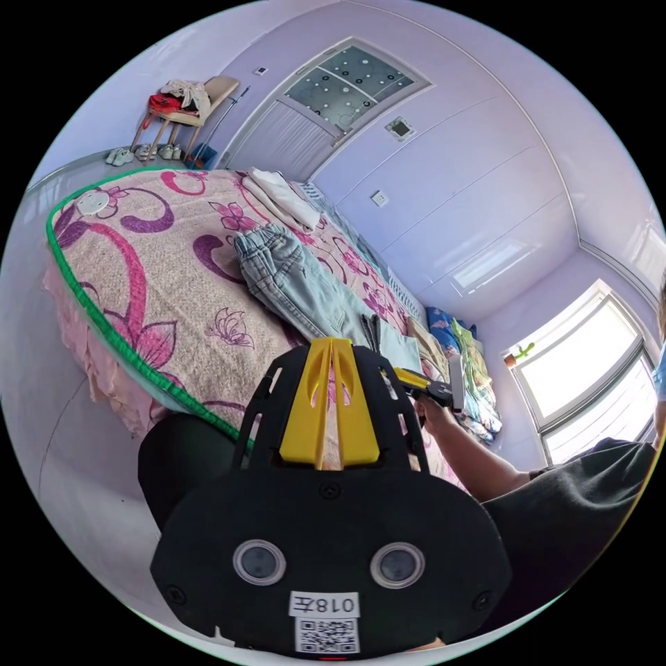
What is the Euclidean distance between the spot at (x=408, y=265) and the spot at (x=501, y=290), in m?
I get 1.13 meters.
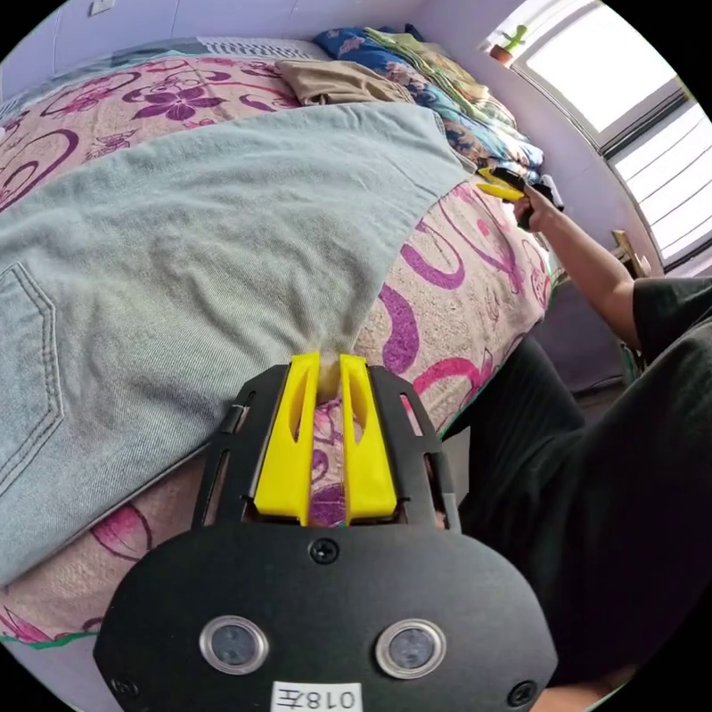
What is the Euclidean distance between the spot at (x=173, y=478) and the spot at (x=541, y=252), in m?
I get 1.03 meters.
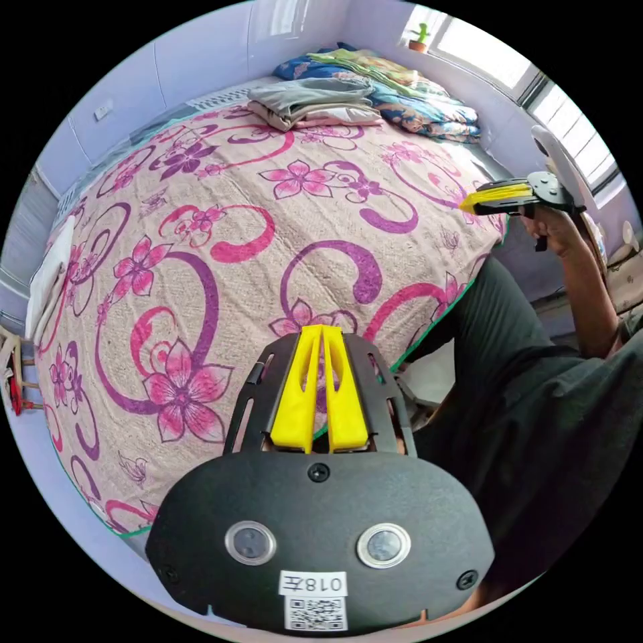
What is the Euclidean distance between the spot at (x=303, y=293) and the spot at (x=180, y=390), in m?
I get 0.20 meters.
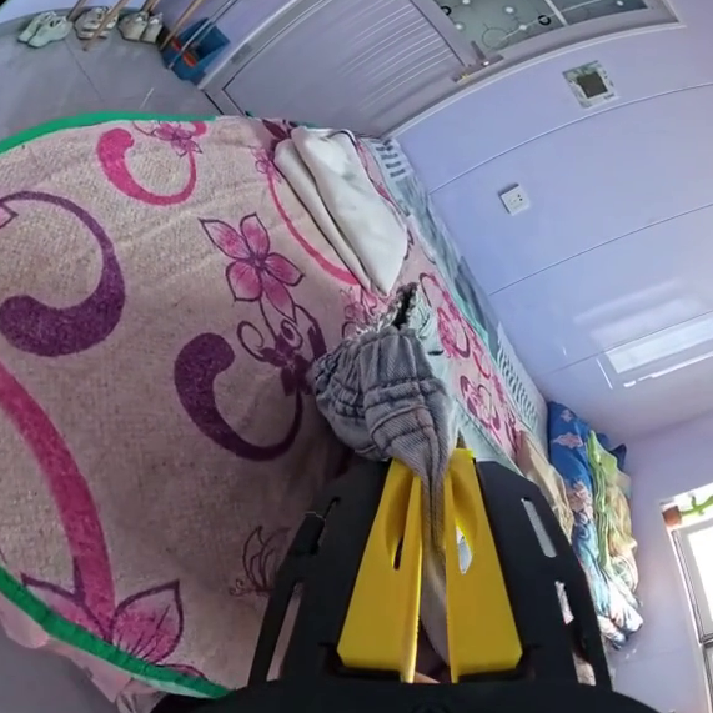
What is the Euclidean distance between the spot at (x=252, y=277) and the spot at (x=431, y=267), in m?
I get 0.77 meters.
